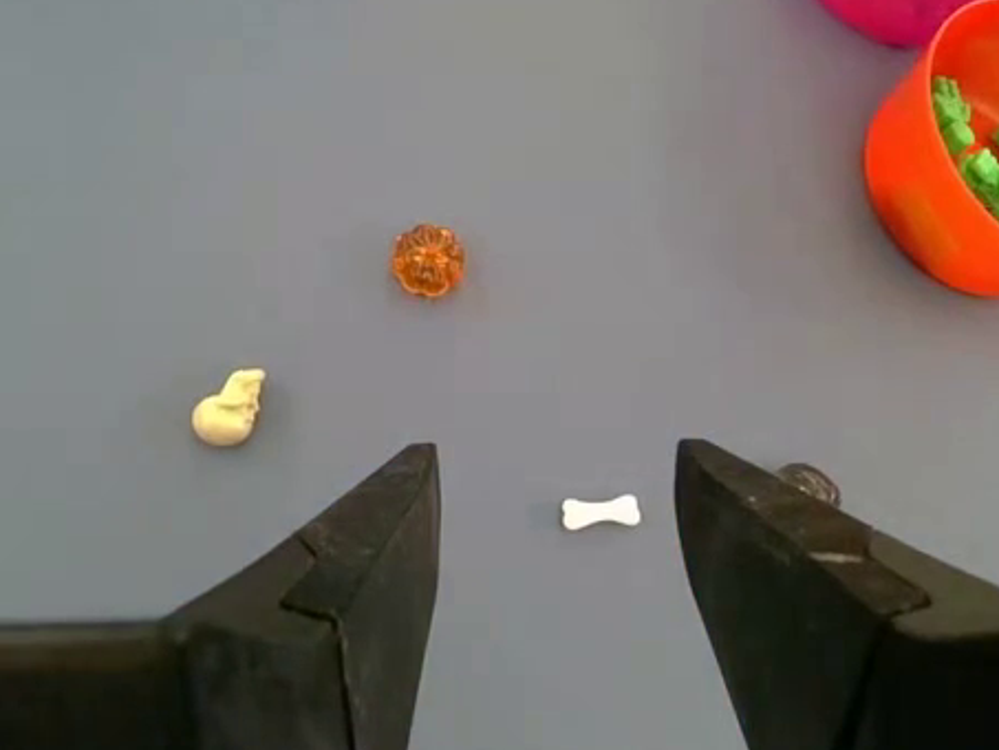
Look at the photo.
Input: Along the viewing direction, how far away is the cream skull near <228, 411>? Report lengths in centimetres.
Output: about 19.8 cm
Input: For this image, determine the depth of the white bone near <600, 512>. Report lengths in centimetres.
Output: about 22.2 cm
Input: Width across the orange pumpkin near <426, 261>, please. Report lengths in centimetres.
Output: about 2.3 cm
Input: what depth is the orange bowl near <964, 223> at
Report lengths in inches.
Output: about 9.8 in
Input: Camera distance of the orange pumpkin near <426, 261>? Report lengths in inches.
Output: about 9.0 in
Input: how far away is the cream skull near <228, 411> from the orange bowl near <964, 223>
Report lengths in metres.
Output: about 0.252 m
